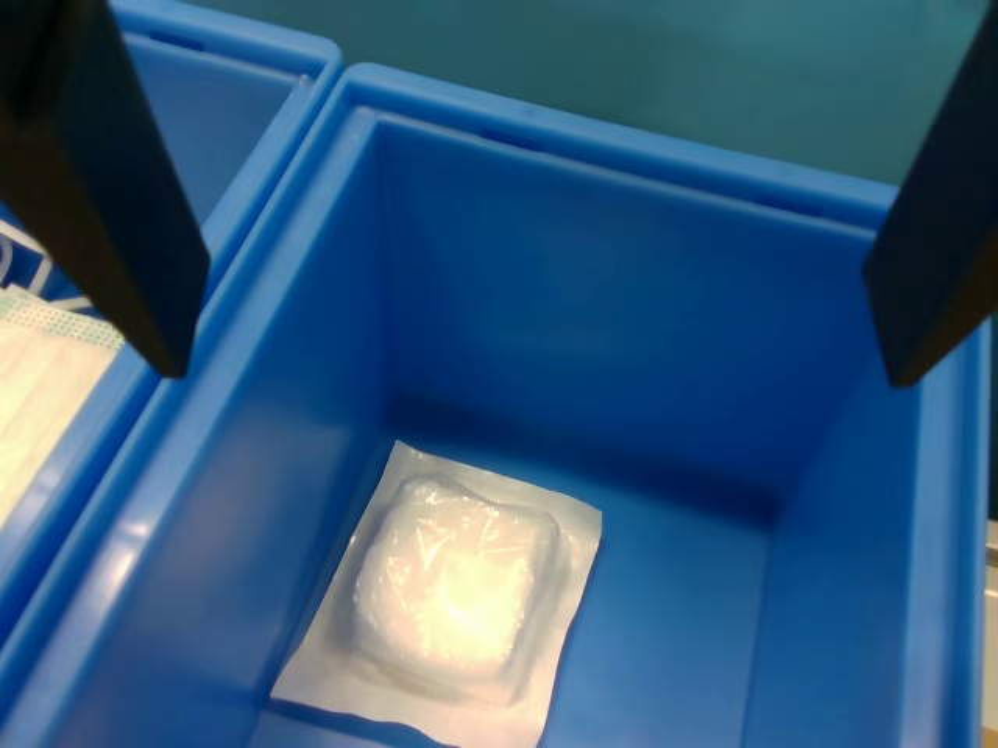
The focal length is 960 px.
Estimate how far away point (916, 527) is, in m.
0.196
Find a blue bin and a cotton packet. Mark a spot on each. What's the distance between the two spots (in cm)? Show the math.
Blue bin: at (612, 315), depth: about 27.5 cm
Cotton packet: at (438, 630), depth: about 26.2 cm
Difference across the image: about 9.9 cm
Depth difference = 27.5 - 26.2 = 1.3 cm
Total distance = sqrt(difference across the image^2 + depth difference^2) = sqrt(9.9^2 + 1.3^2) = 10.0 cm
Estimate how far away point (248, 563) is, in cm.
23.1
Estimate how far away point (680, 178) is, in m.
0.234
